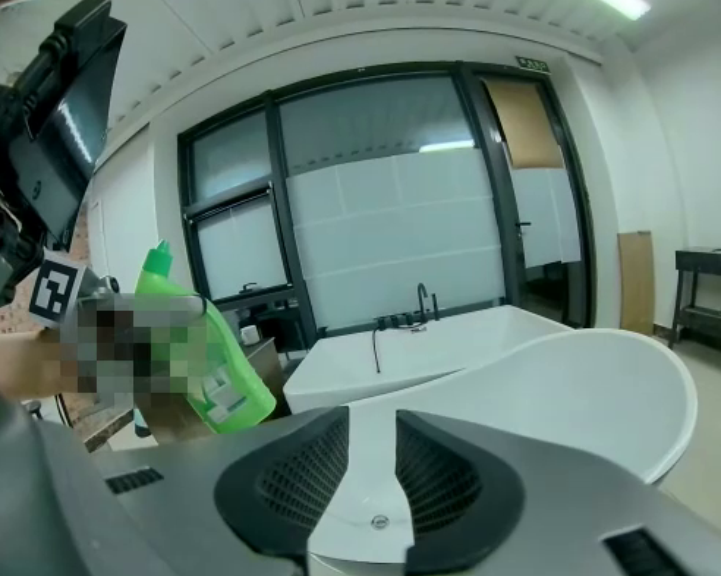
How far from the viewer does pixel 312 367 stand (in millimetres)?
1167

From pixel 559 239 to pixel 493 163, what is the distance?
2.702ft

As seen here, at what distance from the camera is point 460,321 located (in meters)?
1.41

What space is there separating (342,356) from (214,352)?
1.31m

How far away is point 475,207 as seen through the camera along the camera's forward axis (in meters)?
1.46

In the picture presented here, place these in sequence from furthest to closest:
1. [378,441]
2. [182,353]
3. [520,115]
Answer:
[520,115]
[378,441]
[182,353]

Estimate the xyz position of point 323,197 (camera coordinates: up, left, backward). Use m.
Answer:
(0.653, 0.272, -1.535)

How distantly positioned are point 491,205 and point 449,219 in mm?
361

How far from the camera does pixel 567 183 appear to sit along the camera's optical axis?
131.8 cm

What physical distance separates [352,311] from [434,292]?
0.62 meters

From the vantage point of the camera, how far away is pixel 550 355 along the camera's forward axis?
65.6 cm

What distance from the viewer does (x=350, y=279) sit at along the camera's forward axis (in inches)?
62.32

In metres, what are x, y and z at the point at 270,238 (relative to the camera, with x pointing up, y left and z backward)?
(0.373, 0.671, -1.586)

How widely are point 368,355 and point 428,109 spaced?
190.8cm

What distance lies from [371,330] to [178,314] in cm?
140.4

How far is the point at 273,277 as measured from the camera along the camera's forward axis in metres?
1.62

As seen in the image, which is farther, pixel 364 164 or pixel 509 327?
pixel 364 164

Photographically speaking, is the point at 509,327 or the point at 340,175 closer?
the point at 509,327

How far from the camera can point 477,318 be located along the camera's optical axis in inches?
54.83

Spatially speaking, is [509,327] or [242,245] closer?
[509,327]

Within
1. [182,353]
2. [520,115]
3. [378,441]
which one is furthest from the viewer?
[520,115]

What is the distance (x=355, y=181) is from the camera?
150.5 cm

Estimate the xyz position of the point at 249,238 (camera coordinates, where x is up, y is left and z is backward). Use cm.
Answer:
(38.7, 84.9, -160.7)
